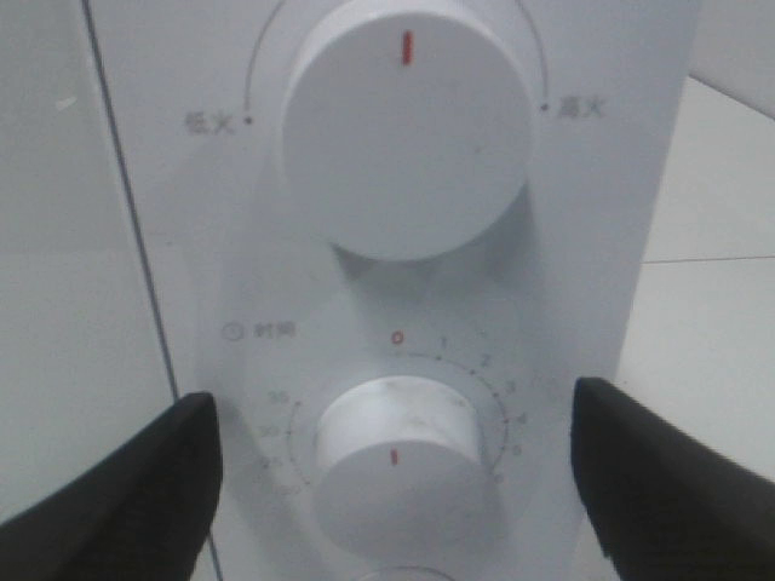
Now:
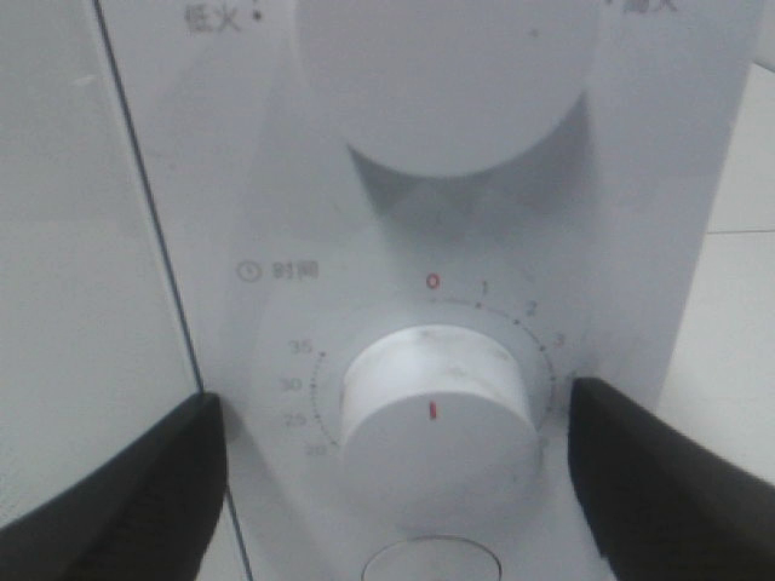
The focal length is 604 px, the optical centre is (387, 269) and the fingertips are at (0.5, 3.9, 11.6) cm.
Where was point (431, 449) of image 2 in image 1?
[393, 491]
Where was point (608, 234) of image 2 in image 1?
[551, 295]
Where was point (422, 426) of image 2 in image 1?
[384, 472]
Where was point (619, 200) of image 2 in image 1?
[559, 266]
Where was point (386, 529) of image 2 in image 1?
[357, 561]
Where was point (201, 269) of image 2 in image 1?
[190, 330]
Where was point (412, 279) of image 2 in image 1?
[379, 336]
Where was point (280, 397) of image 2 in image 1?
[260, 442]
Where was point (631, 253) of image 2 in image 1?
[572, 310]
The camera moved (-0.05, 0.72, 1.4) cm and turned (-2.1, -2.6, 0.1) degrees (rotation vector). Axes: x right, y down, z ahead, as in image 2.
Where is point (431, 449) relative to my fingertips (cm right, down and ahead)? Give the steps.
Same point in image 1: (393, 491)
Lens distortion: small, but the parallax is too slight for a reliable depth
Depth: about 10.6 cm
Right of the camera = (x - centre x) * depth / focal length = (431 - 387) * 10.6 / 604 = 0.8 cm
Down from the camera = (y - centre y) * depth / focal length = (449 - 269) * 10.6 / 604 = 3.2 cm
From the fingertips = (right, down, depth) - fingertips = (0.8, 3.2, 10.6) - (0.5, 3.9, 11.6) = (0.3, -0.7, -1.0) cm
Between the fingers? maybe
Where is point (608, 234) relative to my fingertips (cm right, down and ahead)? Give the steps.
Same point in image 1: (551, 295)
Lens distortion: small
With the camera's turn undone = (551, 295) rotated by (2.1, 2.6, -0.1) degrees = (581, 273)
Parallax in y = 273 - 234 = 39 px
Pixels from centre = 273 - 269 = 4 px
Depth = (focal length * move down - pixels from centre * move ahead) / parallax = (604 * 0.72 - 4 * 1.4) / 39 = (434.88 - 5.6) / 39 = 429.28 / 39 = 11.0 cm
Right of the camera = (x - centre x) * depth / focal length = (608 - 387) * 11.0 / 604 = 4.0 cm
Down from the camera = (y - centre y) * depth / focal length = (234 - 269) * 11.0 / 604 = -0.6 cm
From the fingertips = (right, down, depth) - fingertips = (4.0, -0.6, 11.0) - (0.5, 3.9, 11.6) = (3.5, -4.5, -0.6) cm
Between the fingers? no
